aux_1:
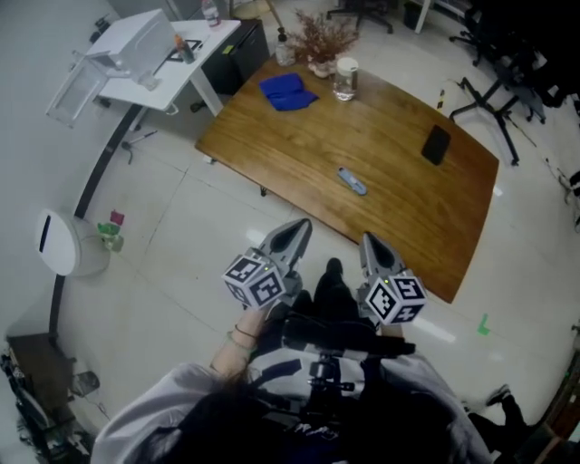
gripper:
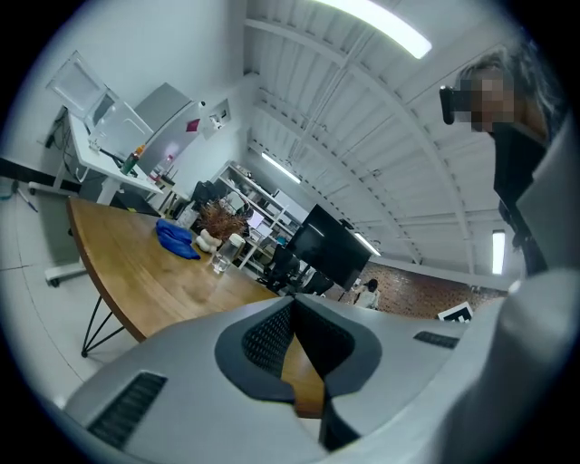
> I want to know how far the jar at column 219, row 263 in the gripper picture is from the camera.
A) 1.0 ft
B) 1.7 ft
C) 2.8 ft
B) 1.7 ft
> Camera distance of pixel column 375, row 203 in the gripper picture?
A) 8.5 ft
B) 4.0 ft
A) 8.5 ft
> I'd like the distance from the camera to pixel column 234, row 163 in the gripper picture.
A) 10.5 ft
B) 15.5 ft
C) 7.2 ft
A) 10.5 ft
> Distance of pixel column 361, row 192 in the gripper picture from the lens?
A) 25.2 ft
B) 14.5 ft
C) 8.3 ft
C) 8.3 ft
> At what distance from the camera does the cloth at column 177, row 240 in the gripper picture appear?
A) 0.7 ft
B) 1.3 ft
B) 1.3 ft
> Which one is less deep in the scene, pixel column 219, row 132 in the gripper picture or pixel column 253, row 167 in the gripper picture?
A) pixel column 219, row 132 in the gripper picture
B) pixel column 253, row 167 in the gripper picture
A) pixel column 219, row 132 in the gripper picture
